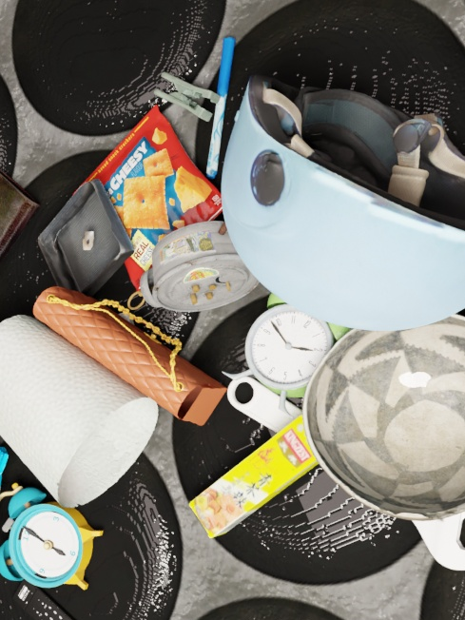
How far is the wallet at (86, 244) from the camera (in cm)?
90.3
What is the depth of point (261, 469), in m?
0.783
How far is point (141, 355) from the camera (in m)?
0.797
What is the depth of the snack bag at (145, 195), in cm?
88.3
